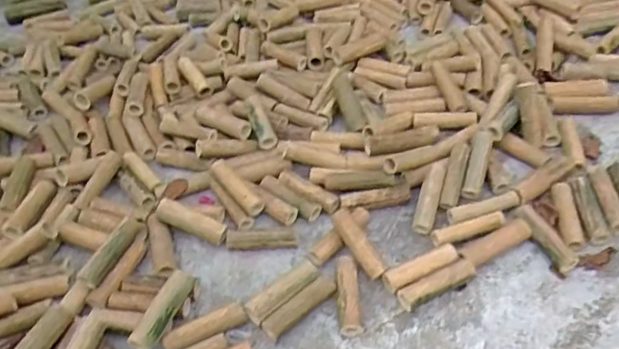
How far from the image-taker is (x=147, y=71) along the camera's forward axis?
1.825 meters

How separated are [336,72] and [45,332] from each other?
1.108 m

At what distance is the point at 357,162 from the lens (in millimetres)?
1470

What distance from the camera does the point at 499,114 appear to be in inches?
58.43

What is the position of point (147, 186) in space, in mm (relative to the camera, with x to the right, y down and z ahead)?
(-438, 34, 1447)

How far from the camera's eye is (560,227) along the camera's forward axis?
1291mm

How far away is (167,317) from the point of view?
1153 millimetres

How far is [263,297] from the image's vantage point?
120.2 cm

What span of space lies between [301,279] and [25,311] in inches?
25.73

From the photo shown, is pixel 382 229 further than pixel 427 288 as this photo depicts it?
Yes

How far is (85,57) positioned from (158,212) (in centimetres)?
89.5

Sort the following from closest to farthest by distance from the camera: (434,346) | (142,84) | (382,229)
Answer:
1. (434,346)
2. (382,229)
3. (142,84)

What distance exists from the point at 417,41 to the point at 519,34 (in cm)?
34.9

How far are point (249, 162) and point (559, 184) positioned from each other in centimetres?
82.3

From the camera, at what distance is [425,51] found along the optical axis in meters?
1.818

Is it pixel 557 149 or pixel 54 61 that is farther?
pixel 54 61

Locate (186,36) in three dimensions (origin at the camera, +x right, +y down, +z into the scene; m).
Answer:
(-0.468, -0.525, 2.020)

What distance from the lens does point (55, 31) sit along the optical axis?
205.8 cm

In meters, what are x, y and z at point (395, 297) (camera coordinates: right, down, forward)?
(0.198, 0.281, 1.225)

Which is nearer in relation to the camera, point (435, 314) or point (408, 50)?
point (435, 314)

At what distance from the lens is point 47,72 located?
74.51 inches

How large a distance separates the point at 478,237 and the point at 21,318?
108.4cm

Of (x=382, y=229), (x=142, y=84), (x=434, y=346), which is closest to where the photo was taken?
(x=434, y=346)
